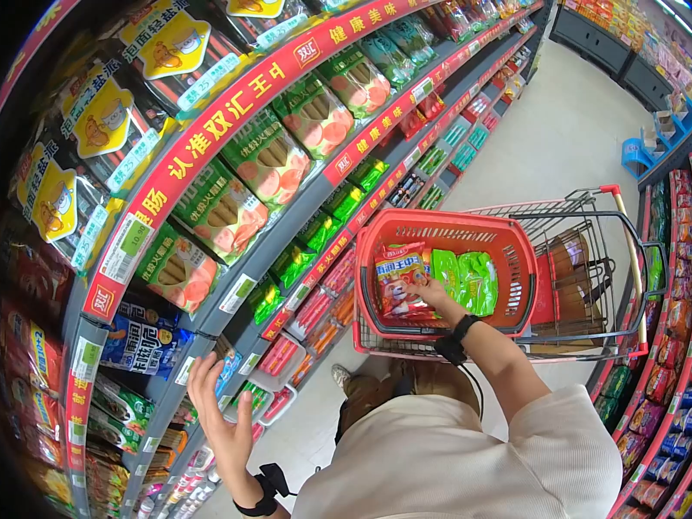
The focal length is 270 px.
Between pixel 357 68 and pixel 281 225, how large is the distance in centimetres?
34.3

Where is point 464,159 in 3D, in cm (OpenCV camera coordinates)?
(60.0, -52.0, 120.3)

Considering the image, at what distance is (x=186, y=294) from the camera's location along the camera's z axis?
401 mm

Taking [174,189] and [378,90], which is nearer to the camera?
[174,189]

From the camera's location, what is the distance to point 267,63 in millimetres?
231

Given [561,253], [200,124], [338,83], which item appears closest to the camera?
[200,124]

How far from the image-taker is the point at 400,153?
0.71 metres

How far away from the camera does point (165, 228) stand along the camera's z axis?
1.155 feet

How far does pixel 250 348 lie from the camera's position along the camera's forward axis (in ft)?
2.14

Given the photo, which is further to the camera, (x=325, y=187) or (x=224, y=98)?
(x=325, y=187)

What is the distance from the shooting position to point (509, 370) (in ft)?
1.03

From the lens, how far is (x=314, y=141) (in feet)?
1.43

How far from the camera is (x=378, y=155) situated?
71.9 centimetres

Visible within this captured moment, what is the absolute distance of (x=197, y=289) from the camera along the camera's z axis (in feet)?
1.35

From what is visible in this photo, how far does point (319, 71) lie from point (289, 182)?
0.23 meters

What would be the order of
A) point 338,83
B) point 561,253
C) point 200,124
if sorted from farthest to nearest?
point 561,253
point 338,83
point 200,124

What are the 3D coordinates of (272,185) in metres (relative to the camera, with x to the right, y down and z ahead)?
(-0.126, -0.125, 0.429)

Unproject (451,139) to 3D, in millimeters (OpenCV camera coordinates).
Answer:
(444, -519, 1001)

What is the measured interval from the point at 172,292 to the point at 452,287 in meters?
0.72

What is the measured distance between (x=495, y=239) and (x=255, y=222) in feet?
2.15

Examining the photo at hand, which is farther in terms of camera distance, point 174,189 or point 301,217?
point 301,217

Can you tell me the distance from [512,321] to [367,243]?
44.1cm

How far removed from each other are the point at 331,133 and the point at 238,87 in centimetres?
23.7
